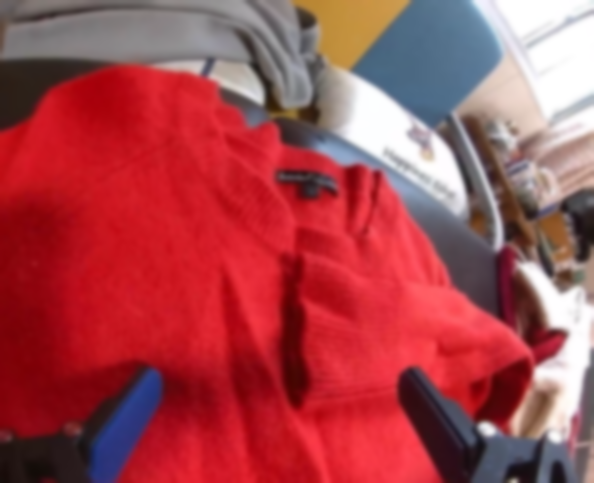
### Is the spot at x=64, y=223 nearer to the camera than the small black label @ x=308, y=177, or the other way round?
the spot at x=64, y=223

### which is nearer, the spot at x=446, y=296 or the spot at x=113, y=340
the spot at x=113, y=340

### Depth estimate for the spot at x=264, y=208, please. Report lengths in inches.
6 inches

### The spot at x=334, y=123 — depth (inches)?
20 inches

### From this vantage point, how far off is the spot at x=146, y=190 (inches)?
5 inches

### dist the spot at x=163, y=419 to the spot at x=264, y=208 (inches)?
5 inches

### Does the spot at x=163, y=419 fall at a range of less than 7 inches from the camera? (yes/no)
yes

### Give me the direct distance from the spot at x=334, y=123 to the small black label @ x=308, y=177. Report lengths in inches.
15 inches

